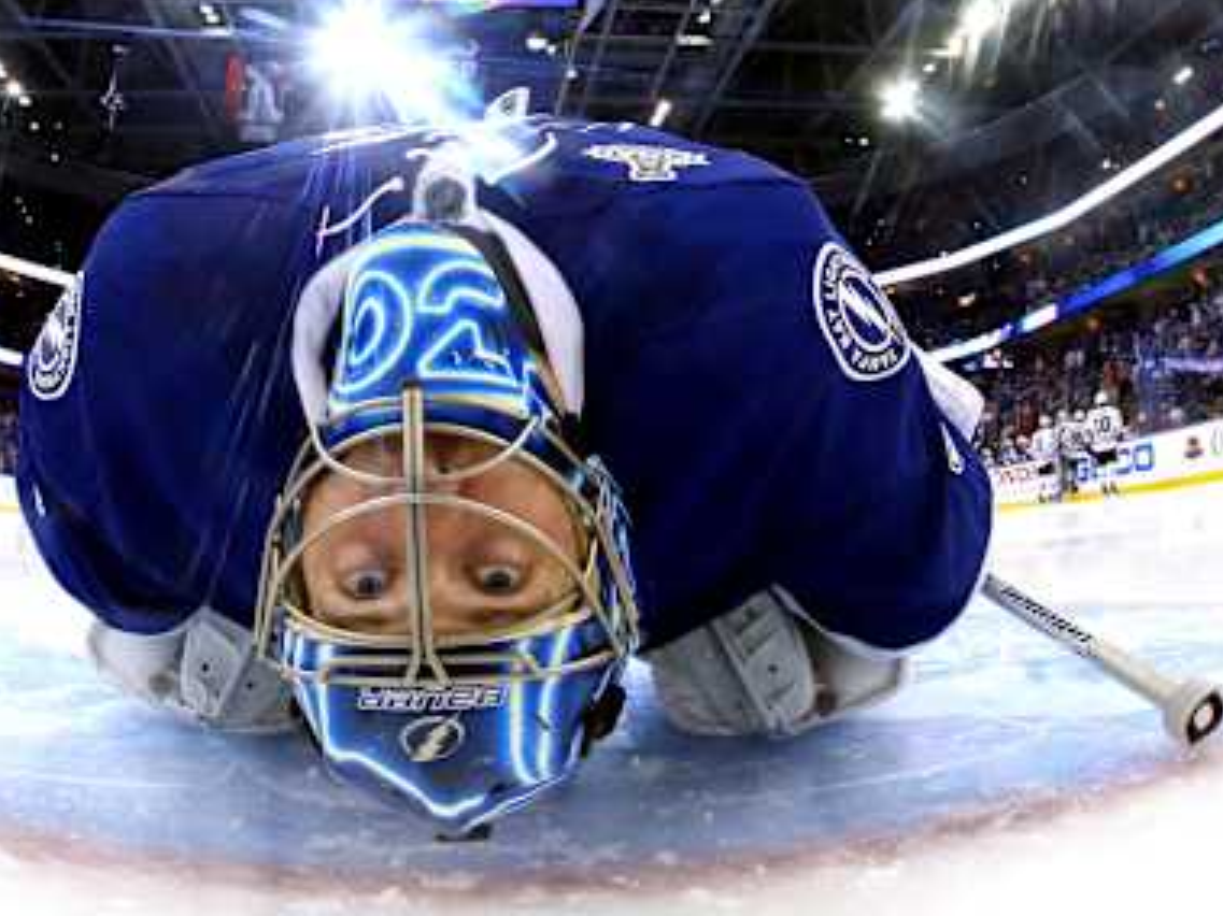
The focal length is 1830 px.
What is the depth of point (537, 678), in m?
1.123
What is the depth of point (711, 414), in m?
1.323
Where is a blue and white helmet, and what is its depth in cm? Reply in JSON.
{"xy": [508, 408], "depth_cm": 112.9}
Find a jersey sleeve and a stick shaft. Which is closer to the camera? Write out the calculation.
Jersey sleeve: pixel (785, 427), depth ≈ 133.1 cm
Stick shaft: pixel (1082, 643), depth ≈ 163.6 cm
Depths: 133.1 < 163.6
Closer: jersey sleeve
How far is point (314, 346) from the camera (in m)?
1.219
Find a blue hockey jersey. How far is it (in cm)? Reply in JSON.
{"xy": [669, 391], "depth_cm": 130.9}
